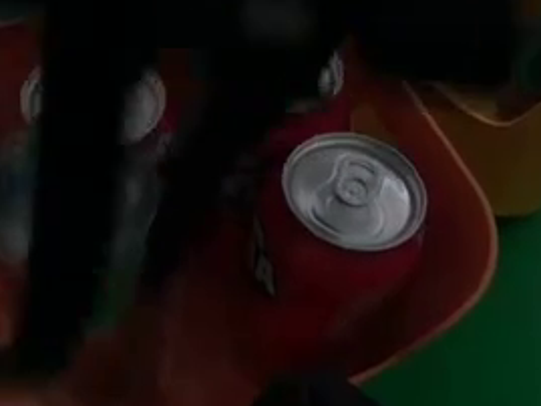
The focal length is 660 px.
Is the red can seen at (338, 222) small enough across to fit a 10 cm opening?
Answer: Yes.
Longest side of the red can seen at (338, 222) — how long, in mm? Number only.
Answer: 92
